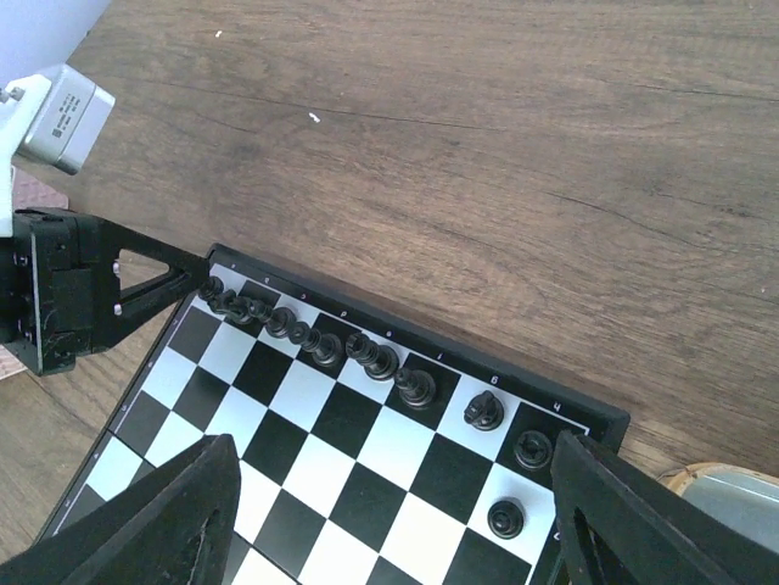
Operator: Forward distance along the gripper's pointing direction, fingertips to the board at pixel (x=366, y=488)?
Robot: The approach depth from the fingertips to the board at pixel (x=366, y=488) is about 0.103 m.
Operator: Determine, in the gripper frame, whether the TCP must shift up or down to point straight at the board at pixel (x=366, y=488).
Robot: In the gripper's frame, the vertical direction toward the board at pixel (x=366, y=488) is down.
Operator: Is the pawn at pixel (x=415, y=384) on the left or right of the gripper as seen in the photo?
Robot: From the hand's current position, the pawn at pixel (x=415, y=384) is to the right.
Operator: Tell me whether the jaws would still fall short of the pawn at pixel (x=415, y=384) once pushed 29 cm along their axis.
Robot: nope
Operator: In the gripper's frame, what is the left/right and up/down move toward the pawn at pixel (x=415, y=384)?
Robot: The in-plane displacement from the gripper axis to the pawn at pixel (x=415, y=384) amounts to 0.011 m right and 0.075 m down.
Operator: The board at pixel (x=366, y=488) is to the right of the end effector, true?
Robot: nope
